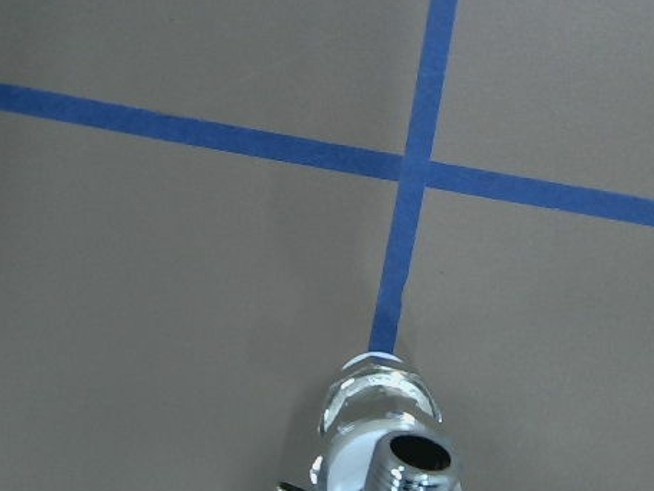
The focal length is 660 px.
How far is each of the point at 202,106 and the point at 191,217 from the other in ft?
0.136

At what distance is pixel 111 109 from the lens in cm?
24.7

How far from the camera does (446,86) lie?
242 millimetres

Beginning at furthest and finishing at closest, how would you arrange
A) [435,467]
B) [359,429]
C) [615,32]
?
[615,32] → [359,429] → [435,467]

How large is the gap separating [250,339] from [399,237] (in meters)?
0.070

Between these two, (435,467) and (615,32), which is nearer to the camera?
(435,467)

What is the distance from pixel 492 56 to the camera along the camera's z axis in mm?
240

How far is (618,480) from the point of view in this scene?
258mm

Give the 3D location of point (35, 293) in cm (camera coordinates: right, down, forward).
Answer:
(-11.2, 1.8, 25.7)

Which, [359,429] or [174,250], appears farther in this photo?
[174,250]

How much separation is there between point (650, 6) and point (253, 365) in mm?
198

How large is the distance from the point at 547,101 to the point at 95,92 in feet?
0.547

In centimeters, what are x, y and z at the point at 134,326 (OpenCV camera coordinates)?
(-7.4, 3.1, 25.7)

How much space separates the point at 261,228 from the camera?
0.251 meters

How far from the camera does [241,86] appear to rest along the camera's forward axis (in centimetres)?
24.5

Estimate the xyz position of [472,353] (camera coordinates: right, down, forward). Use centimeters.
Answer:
(5.6, 4.2, 25.4)

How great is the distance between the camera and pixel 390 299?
0.252 m

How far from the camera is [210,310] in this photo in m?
0.256

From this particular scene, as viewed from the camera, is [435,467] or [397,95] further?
[397,95]

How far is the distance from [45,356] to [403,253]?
0.145 metres

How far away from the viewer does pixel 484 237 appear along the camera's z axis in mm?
248

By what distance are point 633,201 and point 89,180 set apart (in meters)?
0.204

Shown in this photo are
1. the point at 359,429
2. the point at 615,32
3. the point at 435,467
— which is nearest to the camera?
the point at 435,467
